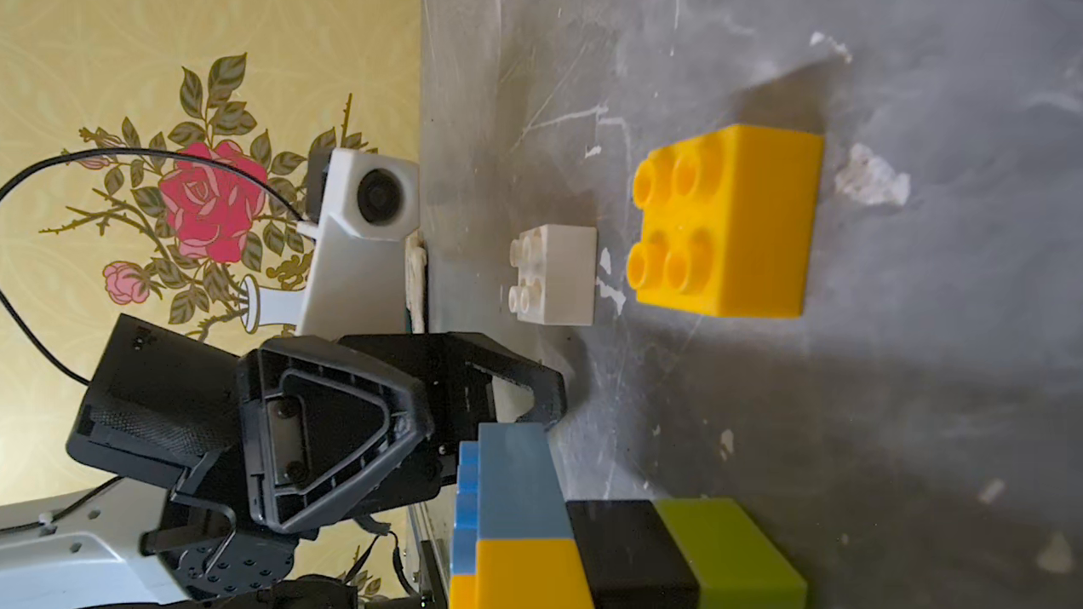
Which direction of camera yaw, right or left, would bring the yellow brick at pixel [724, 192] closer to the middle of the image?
right
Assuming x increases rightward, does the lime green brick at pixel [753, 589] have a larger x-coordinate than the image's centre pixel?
yes
